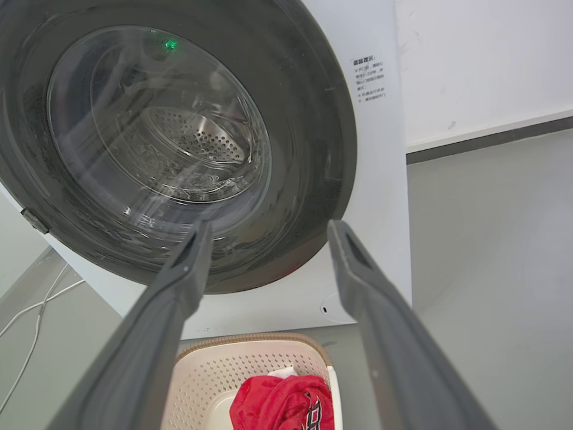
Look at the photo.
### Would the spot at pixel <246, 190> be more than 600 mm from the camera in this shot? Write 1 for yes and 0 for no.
0

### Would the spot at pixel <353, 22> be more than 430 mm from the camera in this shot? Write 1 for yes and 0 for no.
0

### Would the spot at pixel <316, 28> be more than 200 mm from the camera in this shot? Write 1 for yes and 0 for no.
1

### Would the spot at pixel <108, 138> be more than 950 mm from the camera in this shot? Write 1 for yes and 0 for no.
0

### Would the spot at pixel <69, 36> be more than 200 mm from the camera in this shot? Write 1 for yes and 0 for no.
1

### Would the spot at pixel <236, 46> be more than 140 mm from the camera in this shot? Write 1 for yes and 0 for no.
1

